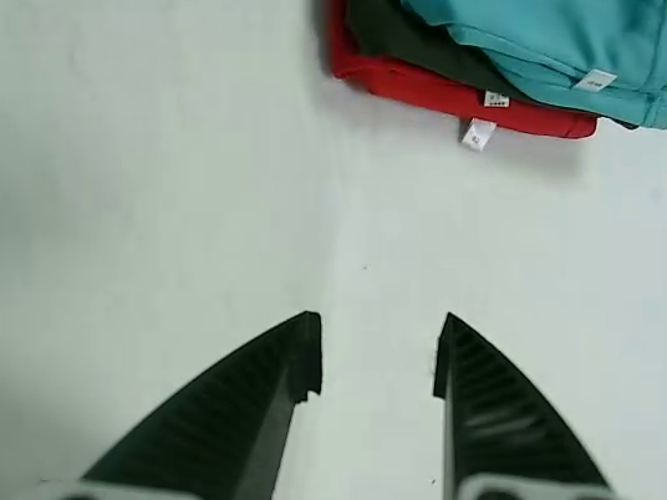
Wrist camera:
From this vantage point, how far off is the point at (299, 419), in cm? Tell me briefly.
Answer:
About 26.3 centimeters.
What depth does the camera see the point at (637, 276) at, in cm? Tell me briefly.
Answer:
Somewhere near 32.9 centimeters.
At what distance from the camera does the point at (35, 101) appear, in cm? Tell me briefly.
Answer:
The point at (35, 101) sits about 25.0 centimeters away.
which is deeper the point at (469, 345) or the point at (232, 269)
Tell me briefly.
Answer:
The point at (232, 269) is deeper.
